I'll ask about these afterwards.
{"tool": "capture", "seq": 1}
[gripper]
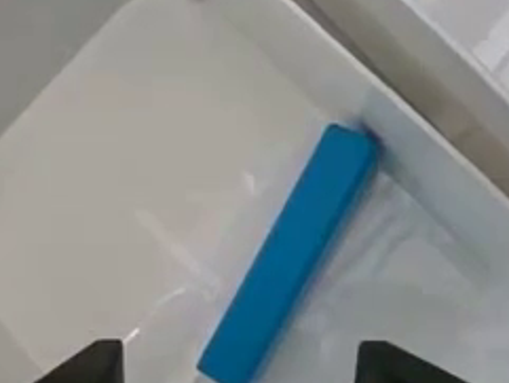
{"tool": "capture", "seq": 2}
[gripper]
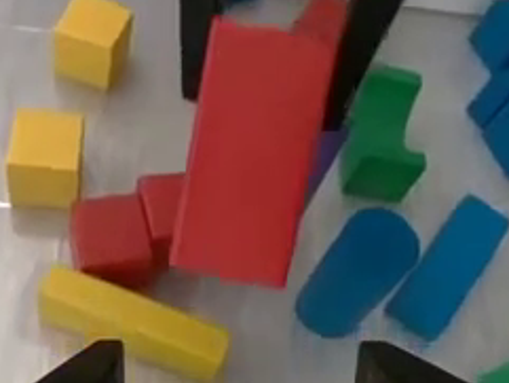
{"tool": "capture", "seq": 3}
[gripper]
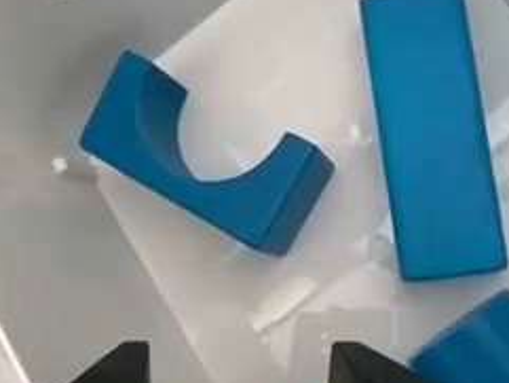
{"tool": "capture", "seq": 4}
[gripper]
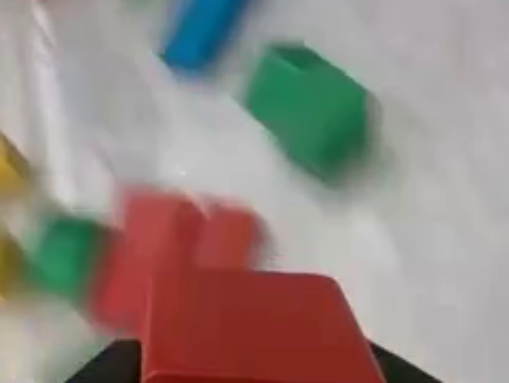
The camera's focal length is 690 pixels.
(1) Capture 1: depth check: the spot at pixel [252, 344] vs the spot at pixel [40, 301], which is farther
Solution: spot at pixel [40, 301]
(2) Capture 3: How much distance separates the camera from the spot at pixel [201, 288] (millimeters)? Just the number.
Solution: 208
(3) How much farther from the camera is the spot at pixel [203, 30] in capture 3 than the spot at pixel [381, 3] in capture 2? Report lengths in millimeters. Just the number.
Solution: 49
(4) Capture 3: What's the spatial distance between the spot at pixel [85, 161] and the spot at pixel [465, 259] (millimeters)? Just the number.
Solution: 115
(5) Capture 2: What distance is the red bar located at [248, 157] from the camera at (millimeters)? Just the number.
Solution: 164
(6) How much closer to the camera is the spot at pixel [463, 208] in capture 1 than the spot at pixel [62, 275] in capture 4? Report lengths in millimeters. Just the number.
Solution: 77
